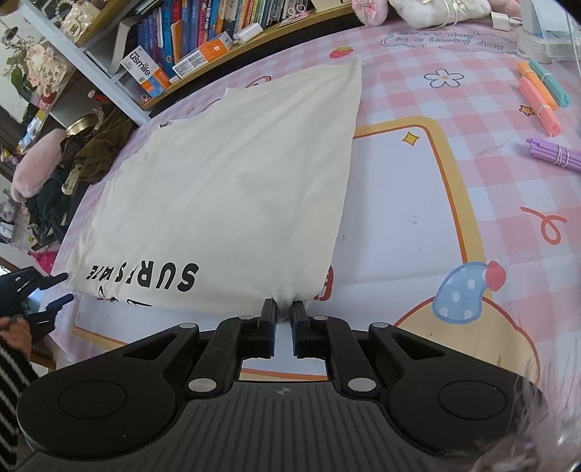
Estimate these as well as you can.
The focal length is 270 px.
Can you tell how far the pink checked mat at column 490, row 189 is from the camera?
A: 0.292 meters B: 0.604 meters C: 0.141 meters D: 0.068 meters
C
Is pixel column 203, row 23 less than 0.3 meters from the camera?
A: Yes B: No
B
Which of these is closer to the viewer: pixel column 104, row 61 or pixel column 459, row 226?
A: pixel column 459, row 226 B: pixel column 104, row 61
A
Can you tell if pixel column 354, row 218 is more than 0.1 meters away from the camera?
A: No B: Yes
B
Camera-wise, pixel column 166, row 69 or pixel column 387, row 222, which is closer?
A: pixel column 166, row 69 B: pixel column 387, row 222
B
